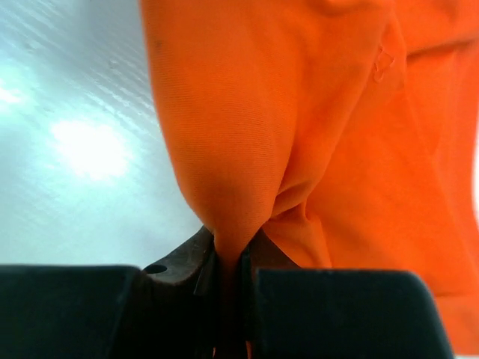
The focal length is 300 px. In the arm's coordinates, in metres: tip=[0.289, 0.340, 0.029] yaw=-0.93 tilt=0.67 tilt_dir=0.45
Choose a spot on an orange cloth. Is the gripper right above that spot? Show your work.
Orange cloth: pixel (318, 117)
Going straight down, the gripper lands at: (233, 207)
Error right in the picture ≈ 0.041 m
Error up in the picture ≈ 0.048 m
Picture right, in the arm's axes = (cos(yaw), sin(yaw)) = (cos(-0.93), sin(-0.93)) = (0.598, -0.802)
Picture up, in the arm's axes = (-sin(yaw), cos(yaw)) = (0.802, 0.598)
Move = error right × picture right + error up × picture up = 0.041 × (0.598, -0.802) + 0.048 × (0.802, 0.598) = (0.063, -0.004) m
Goal = tip + move = (0.289, 0.340) + (0.063, -0.004) = (0.352, 0.336) m
Distance to move = √(0.063² + (-0.004)²) = 0.063 m
Lined up (within 0.02 m)? 0.063 ≥ 0.02, so no
